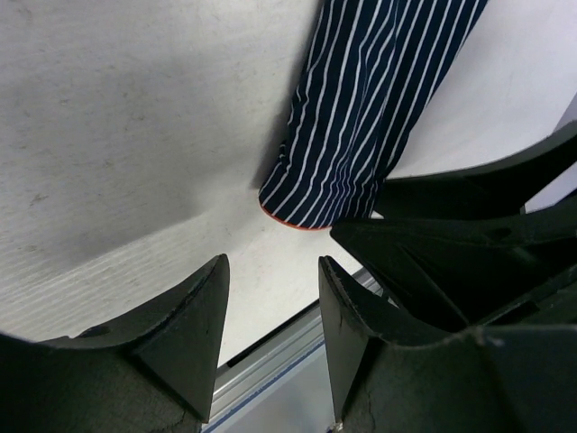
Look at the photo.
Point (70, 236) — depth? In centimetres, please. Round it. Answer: 13
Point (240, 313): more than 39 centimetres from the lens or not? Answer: no
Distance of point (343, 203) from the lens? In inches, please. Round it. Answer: 8
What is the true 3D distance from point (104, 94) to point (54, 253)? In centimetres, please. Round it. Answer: 6
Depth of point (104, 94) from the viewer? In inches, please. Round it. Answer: 4
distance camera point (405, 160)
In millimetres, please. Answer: 268
